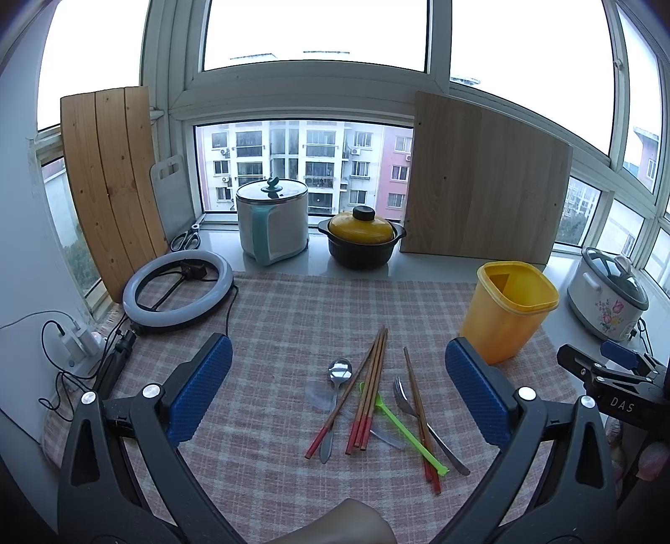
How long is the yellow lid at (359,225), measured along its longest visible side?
14.2cm
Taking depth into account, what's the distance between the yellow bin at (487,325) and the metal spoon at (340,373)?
22.9cm
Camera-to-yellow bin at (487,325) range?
33.0cm
